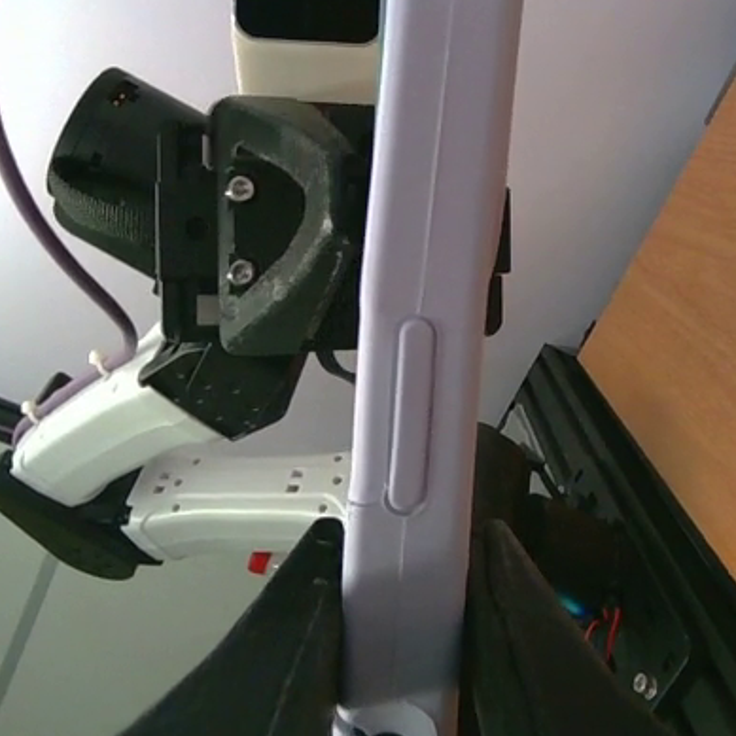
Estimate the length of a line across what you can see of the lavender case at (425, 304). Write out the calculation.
Real size ≈ 1.1 cm
Endpoints: (362, 299), (485, 310)
Apparent size = √((485 − 362)² + (310 − 299)²) = 123 px
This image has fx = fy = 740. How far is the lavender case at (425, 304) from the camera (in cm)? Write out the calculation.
Distance from the camera = focal length × real size / apparent size = 740 × 1.1 / 123 = 6.6 cm
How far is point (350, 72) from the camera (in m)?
0.211
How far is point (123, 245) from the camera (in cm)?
28.6
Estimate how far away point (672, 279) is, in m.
0.557
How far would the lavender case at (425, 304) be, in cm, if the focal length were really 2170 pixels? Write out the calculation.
Distance from the camera = focal length × real size / apparent size = 2170 × 1.1 / 123 = 19.4 cm
